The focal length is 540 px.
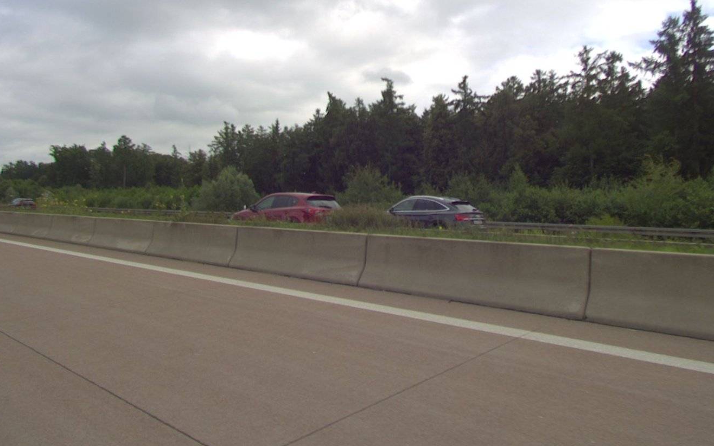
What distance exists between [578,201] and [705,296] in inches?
1806

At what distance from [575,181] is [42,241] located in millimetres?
72828

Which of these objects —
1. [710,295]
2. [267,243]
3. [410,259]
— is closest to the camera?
[710,295]

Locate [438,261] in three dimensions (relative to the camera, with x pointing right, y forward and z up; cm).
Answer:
(114, 764, -52)

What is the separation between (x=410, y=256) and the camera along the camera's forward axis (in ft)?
26.2

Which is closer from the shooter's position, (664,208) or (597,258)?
(597,258)

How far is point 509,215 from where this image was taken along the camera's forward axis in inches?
608

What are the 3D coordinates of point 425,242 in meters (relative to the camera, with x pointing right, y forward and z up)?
(0.99, 7.79, -0.26)

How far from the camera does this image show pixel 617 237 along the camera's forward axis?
318 inches

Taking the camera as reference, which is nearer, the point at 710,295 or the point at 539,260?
the point at 710,295

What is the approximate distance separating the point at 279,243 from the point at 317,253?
1.01 meters

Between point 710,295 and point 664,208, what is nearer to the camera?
point 710,295

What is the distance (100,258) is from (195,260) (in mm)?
2848

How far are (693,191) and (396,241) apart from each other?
44074 mm

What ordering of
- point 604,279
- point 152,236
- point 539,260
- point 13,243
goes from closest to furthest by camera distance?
point 604,279
point 539,260
point 152,236
point 13,243

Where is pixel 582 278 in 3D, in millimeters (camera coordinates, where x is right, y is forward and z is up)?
(2612, 6254, -613)

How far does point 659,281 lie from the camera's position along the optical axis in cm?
576

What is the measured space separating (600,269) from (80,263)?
34.3 feet

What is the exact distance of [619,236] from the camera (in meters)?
8.14

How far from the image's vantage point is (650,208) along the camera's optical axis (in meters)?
41.9

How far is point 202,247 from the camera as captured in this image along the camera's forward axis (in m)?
11.8

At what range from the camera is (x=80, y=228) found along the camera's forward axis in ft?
53.8

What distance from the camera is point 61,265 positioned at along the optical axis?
38.5 ft
